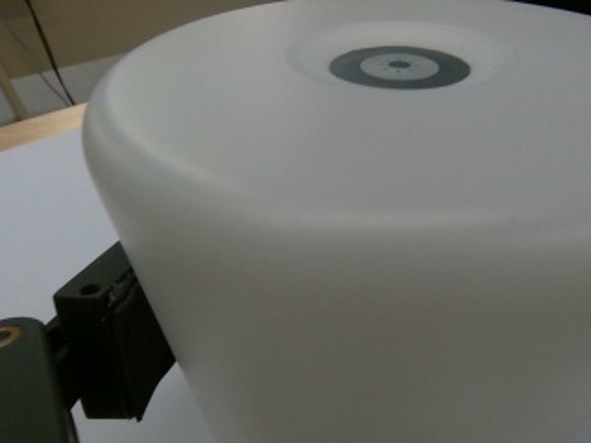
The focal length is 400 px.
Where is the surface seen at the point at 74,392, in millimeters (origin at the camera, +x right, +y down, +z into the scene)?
(-39, 31, 76)

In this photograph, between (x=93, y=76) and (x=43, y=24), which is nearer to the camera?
(x=43, y=24)

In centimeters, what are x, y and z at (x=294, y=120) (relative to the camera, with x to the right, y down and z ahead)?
(0.0, -1.5, 5.8)

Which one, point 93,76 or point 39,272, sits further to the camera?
point 93,76

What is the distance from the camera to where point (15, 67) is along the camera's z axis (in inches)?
52.91

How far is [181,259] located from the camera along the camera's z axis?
0.054 metres

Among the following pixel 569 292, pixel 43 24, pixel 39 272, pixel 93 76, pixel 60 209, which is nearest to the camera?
pixel 569 292

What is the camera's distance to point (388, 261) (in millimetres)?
44

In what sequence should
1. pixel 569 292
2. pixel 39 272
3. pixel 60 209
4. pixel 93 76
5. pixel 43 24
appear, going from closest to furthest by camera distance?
pixel 569 292
pixel 39 272
pixel 60 209
pixel 43 24
pixel 93 76

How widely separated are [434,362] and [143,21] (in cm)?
168.6

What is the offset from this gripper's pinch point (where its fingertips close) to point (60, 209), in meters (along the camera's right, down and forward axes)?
(-0.170, -0.010, 0.160)

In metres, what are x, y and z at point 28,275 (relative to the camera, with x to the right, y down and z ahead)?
(-0.143, 0.029, 0.229)

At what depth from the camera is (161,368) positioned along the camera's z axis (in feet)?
0.282

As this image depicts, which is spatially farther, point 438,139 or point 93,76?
point 93,76

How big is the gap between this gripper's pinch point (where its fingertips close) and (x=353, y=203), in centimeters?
6.6

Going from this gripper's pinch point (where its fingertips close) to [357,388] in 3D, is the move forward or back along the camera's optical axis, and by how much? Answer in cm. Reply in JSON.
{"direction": "back", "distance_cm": 5.5}

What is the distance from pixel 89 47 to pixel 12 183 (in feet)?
4.399

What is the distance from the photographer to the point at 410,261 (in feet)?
0.144

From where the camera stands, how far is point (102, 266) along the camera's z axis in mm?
83

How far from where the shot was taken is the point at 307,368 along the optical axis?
0.180 feet

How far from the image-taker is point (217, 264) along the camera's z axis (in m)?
0.051

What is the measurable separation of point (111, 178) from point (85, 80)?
1.641 meters

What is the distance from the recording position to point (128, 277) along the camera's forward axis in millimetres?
80

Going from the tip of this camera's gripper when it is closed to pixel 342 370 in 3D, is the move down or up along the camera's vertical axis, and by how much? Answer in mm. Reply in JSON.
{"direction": "down", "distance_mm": 18}

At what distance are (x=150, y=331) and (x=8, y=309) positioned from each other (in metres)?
0.177

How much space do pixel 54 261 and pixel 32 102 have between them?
147.1 centimetres

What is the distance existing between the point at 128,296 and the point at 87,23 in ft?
5.222
